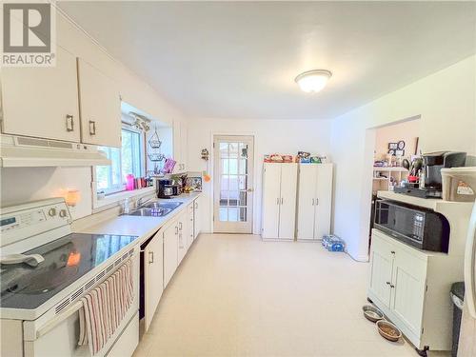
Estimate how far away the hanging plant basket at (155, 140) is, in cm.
357.8
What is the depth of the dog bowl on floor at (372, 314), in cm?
216.1
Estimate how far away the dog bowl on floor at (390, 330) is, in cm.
192.9
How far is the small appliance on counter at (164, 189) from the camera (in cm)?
353.2
